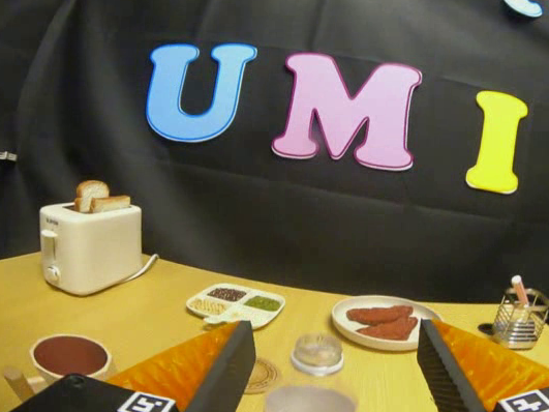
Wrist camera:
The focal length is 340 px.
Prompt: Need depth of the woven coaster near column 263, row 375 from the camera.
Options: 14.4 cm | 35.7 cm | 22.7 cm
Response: 35.7 cm

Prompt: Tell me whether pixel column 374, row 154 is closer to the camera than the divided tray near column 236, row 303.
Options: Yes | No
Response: No

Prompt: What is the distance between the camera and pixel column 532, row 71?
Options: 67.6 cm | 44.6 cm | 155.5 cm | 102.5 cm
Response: 67.6 cm

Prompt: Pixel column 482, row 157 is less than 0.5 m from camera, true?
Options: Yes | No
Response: No

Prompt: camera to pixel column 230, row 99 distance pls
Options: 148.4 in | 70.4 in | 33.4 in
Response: 33.4 in

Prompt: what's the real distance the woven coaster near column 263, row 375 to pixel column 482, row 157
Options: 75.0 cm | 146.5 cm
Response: 75.0 cm

